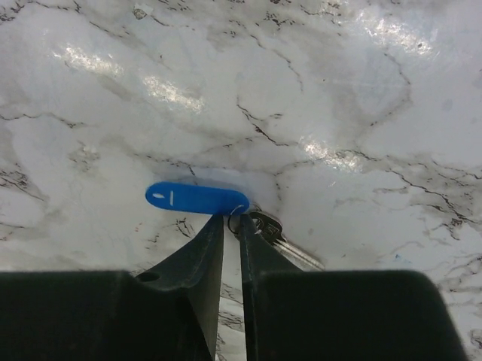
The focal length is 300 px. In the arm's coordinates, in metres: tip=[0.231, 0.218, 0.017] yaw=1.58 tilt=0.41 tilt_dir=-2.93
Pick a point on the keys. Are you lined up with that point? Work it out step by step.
Keys: at (284, 242)
Going straight down, the gripper lands at: (232, 215)
Error right in the image: about 0.028 m
Error up in the image: about -0.015 m
Image right, in the arm's axes = (cos(yaw), sin(yaw)) = (cos(1.58), sin(1.58)) = (-0.009, 1.000)
Image up, in the arm's axes = (-sin(yaw), cos(yaw)) = (-1.000, -0.009)
Move = error right * image right + error up * image up = 0.028 * (-0.009, 1.000) + (-0.015) * (-1.000, -0.009) = (0.015, 0.028) m
New position = tip + move = (0.231, 0.218) + (0.015, 0.028) = (0.246, 0.246) m
Distance to move = sqrt(0.015^2 + 0.028^2) = 0.032 m
Lined up (within 0.02 m)? 0.032 >= 0.02, so no
